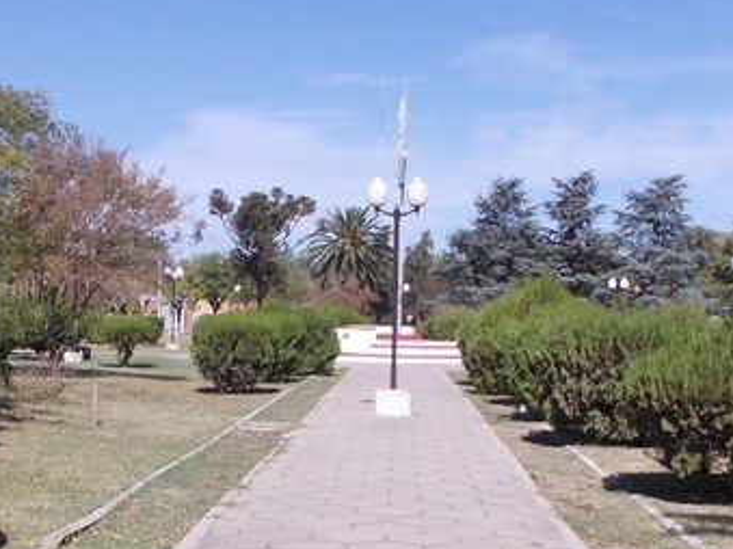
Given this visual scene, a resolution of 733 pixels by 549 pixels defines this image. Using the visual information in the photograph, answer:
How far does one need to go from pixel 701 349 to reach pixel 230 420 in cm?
947

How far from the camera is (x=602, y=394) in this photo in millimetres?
13989

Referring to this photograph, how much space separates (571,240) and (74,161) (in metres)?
39.8

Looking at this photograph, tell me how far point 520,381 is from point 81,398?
845 cm

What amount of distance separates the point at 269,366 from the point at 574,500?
14.7 metres

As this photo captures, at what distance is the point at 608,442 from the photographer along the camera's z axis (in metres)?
14.6

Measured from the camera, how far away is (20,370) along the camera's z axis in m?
25.9

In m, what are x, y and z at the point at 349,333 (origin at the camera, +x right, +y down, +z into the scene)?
(-0.93, 3.16, 56.42)

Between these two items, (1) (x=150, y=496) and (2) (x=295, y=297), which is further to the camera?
(2) (x=295, y=297)

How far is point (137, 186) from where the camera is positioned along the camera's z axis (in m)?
25.7

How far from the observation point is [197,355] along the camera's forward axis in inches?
910

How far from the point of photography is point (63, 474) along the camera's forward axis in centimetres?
1036

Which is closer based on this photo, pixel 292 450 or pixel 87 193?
pixel 292 450

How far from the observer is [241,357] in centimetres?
2309

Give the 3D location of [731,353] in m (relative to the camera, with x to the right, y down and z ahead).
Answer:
(2.98, 0.66, 8.94)

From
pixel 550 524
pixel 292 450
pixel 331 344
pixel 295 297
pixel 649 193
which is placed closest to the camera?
pixel 550 524

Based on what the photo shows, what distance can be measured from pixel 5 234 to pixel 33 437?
29.3 feet

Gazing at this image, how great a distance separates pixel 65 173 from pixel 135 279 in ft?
10.5

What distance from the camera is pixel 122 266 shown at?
25.7m

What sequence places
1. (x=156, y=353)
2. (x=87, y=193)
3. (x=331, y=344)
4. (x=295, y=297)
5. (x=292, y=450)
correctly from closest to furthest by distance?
(x=292, y=450) < (x=87, y=193) < (x=331, y=344) < (x=156, y=353) < (x=295, y=297)

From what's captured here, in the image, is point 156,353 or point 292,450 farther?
point 156,353

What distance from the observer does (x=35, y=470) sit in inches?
416

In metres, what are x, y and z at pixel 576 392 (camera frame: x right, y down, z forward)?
(2.75, 1.57, 14.26)
